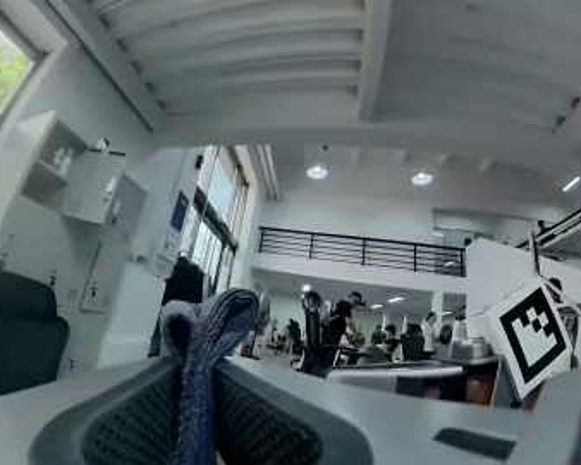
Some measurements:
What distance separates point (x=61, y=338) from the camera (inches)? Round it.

32 inches

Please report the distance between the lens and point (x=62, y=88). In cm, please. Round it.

118 centimetres

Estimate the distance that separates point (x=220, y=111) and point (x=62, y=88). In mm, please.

1428 millimetres

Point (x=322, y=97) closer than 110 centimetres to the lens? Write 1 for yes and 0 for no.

0

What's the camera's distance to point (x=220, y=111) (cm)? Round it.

232 centimetres

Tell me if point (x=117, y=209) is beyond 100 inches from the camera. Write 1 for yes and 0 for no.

0

